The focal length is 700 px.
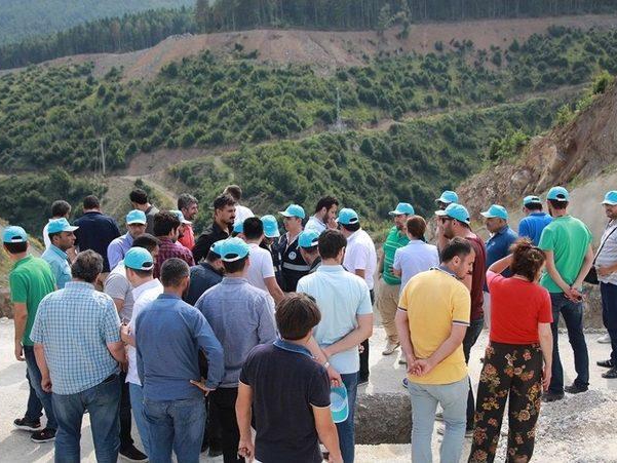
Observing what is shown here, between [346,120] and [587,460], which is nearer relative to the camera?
[587,460]

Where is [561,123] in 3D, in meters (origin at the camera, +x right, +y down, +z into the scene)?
(7.64, -3.26, 21.20)

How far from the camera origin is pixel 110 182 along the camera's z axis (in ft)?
169

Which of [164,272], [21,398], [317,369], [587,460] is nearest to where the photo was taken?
[317,369]

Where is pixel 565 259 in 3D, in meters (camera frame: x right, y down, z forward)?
(2.45, 0.26, 6.70)

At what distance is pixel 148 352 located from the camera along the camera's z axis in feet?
15.6

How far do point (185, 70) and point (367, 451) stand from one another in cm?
5925

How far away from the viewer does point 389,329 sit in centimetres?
844

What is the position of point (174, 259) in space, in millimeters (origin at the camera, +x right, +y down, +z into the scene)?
(-927, 191, 4850)

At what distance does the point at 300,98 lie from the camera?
5719cm

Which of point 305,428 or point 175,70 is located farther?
point 175,70

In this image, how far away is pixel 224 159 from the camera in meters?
49.9

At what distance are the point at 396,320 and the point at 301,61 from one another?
60.9m

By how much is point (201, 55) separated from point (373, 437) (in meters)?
60.8

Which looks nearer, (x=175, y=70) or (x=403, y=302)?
(x=403, y=302)

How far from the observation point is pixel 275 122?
52674 mm

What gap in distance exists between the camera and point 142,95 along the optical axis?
61566 millimetres

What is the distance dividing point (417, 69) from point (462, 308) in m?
63.3

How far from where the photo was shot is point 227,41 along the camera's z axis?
66927mm

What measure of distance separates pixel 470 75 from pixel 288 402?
2555 inches

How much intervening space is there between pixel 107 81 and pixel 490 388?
68.0m

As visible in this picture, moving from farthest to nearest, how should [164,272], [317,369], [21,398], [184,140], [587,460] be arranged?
[184,140], [21,398], [587,460], [164,272], [317,369]

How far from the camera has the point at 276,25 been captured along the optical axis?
6977 centimetres
